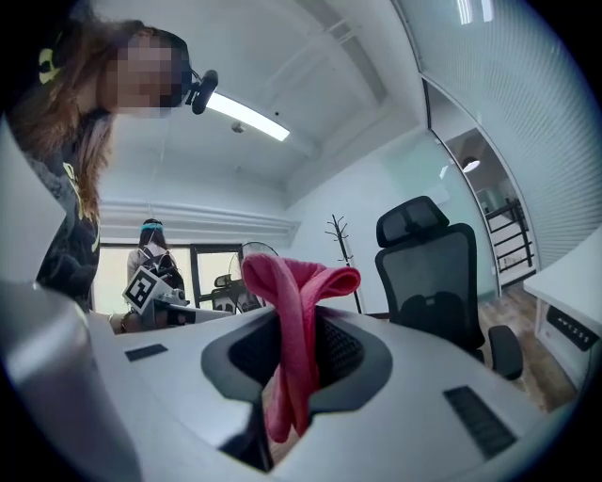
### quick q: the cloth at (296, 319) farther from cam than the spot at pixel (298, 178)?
no

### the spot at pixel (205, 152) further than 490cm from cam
no

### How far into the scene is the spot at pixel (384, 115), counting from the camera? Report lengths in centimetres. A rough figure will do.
Around 175cm.

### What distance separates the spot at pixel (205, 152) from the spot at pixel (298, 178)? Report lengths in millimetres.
About 1991mm.

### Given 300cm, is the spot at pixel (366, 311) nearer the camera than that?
yes

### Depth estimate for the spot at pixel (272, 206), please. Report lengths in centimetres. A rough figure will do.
About 310cm.

